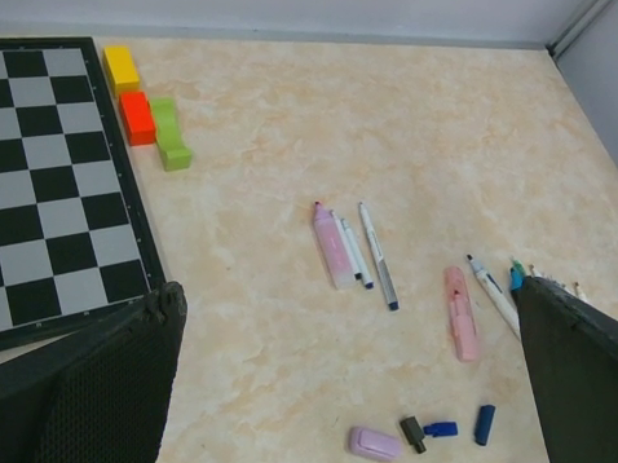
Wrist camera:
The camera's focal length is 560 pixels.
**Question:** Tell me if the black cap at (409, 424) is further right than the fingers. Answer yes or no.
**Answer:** Yes

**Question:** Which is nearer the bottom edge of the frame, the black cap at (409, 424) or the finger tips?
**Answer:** The black cap at (409, 424)

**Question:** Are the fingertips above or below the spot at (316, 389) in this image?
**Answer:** Above

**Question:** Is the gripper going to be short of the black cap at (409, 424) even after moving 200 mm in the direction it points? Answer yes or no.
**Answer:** No

